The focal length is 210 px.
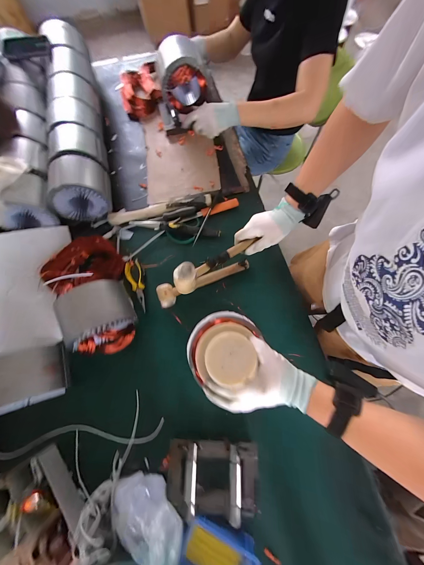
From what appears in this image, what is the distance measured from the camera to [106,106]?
87.2cm

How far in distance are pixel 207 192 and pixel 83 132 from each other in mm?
405

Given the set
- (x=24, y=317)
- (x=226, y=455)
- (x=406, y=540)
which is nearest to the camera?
(x=226, y=455)

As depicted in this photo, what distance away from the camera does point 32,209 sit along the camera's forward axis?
0.577 meters

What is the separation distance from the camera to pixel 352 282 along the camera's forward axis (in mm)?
303

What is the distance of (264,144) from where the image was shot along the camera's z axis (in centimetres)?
103.0

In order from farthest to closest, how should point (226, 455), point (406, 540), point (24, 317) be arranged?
point (406, 540) → point (24, 317) → point (226, 455)

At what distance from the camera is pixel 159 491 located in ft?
1.474

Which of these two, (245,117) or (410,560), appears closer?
(245,117)

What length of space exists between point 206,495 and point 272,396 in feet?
1.017

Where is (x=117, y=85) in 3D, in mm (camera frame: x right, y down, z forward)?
(-387, -805, 870)

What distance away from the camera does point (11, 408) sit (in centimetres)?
41.2

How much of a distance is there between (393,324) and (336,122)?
1.077 feet

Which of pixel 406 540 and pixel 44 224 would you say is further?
pixel 406 540

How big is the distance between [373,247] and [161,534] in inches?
22.77

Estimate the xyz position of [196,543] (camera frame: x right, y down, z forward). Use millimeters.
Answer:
(-31, 536, 436)

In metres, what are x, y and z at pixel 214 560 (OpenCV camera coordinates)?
(0.004, 0.566, 0.431)

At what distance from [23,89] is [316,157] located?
975 millimetres

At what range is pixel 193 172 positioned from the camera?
74.5cm

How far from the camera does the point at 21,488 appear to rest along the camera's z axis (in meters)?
0.417

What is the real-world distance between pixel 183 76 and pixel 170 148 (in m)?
0.207

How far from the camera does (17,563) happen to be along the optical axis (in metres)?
0.350

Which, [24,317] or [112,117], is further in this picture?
[112,117]
